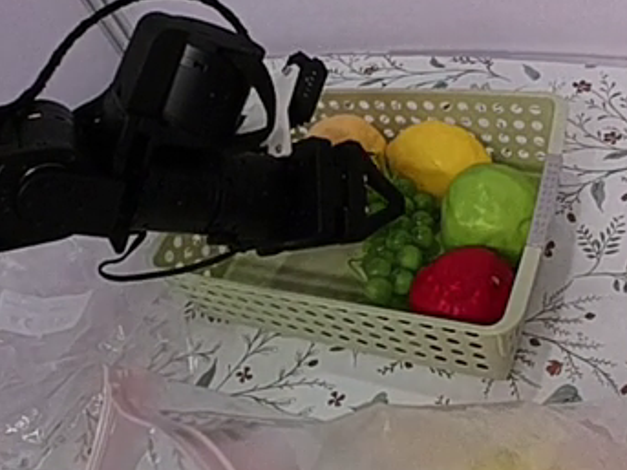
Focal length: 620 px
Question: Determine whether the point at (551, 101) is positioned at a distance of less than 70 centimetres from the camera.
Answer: Yes

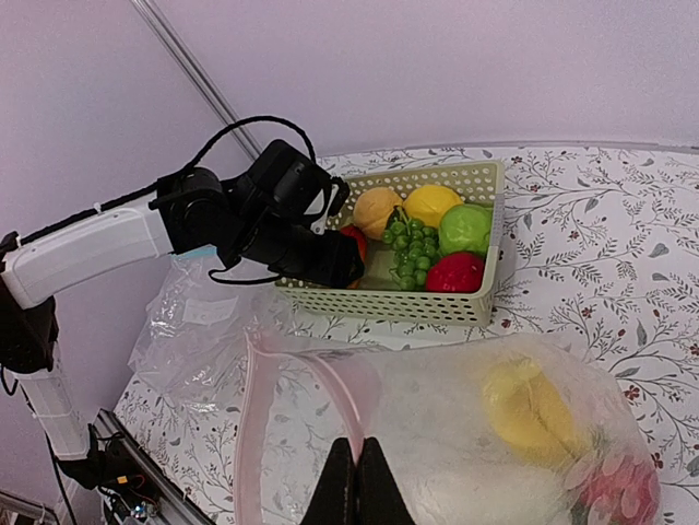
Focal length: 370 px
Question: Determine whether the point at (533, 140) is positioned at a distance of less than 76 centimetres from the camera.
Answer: Yes

